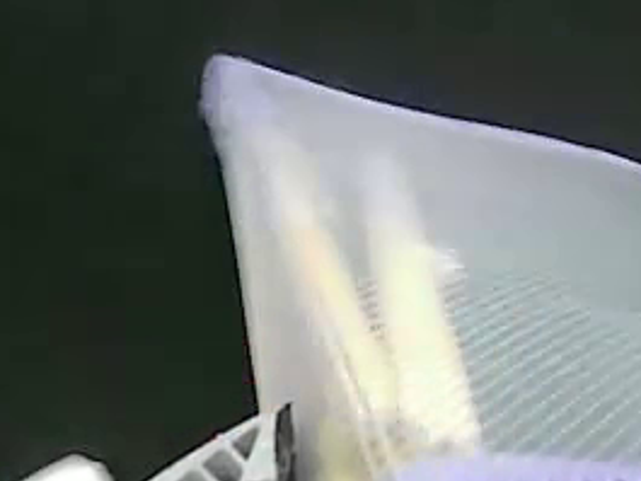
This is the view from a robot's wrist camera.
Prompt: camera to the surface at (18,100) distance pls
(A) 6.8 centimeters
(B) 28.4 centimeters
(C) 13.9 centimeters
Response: B

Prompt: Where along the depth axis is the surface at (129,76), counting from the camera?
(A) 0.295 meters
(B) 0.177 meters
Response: A

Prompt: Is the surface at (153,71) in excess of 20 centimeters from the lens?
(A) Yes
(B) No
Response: A

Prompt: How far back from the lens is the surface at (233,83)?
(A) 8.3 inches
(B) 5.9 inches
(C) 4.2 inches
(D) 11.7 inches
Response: D

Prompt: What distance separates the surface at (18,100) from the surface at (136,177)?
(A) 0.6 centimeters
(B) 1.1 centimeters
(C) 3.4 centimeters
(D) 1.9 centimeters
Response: C

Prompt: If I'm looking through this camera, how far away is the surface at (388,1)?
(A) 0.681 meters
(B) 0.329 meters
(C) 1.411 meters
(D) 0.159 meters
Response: B

